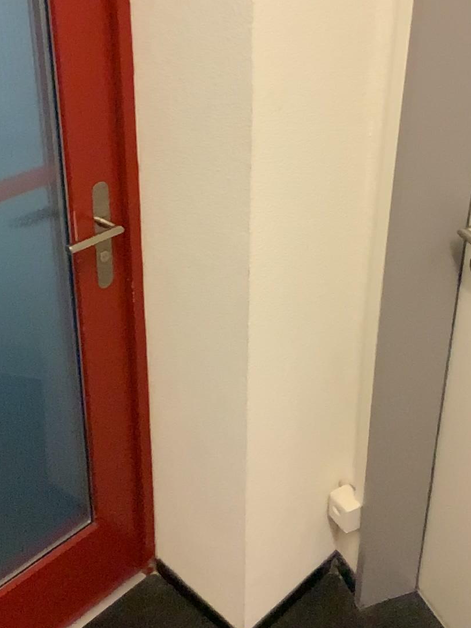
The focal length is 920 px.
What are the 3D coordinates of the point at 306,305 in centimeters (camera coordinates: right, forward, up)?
(14, 178, 2)

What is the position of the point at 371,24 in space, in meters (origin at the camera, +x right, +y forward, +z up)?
(0.24, 1.58, 0.51)

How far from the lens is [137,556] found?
226 centimetres

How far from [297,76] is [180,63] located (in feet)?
0.66

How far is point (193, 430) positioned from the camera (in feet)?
6.40

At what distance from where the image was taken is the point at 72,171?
1.70 meters

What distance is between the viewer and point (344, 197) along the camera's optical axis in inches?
67.7

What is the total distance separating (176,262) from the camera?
1753 mm

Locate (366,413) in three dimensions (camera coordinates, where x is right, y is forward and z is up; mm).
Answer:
(275, 1960, -207)

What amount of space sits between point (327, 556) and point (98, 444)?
2.05 feet

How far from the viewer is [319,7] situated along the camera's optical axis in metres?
1.45

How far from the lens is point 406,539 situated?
7.12ft

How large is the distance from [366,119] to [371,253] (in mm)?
281

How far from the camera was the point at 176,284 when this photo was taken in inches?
70.2

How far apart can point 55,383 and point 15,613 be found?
20.8 inches

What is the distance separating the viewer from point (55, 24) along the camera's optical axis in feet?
5.01
